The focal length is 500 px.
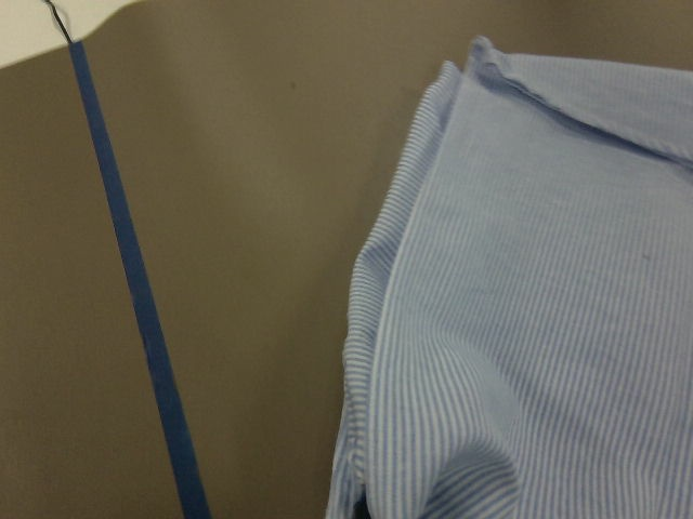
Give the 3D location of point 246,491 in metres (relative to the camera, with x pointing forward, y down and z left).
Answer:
(0.201, 0.092, 0.040)

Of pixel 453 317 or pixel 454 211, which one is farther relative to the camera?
pixel 454 211

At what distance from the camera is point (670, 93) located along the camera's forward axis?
286 millimetres

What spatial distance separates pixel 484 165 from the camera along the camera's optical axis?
270mm

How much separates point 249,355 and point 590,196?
18.6cm

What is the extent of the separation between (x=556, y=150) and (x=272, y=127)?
160mm

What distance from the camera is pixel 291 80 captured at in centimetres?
31.5

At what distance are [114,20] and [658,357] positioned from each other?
0.39 metres

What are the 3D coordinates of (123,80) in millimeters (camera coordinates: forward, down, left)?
(327, -119, 145)

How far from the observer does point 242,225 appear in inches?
10.41

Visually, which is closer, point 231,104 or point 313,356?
point 313,356

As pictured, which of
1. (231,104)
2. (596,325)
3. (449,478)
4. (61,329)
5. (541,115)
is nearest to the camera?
(449,478)

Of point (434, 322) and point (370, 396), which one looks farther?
point (434, 322)

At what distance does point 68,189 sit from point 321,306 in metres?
0.17

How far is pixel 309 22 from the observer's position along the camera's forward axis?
342 mm

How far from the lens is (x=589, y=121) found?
28.0cm

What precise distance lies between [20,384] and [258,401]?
0.11 metres

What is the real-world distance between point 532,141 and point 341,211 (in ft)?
0.37

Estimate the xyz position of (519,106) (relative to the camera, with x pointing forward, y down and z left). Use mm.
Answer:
(289, -90, -99)

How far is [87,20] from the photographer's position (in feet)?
1.77

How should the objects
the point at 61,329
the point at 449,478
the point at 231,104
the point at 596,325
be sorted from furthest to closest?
the point at 231,104
the point at 61,329
the point at 596,325
the point at 449,478

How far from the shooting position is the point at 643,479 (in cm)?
18.8

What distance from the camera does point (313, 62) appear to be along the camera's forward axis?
322mm
